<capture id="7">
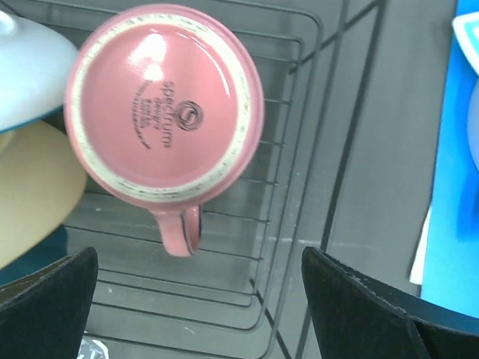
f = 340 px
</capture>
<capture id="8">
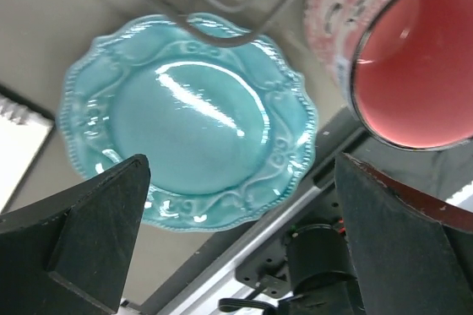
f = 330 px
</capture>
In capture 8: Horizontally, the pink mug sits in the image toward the right.
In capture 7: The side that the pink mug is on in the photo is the left.
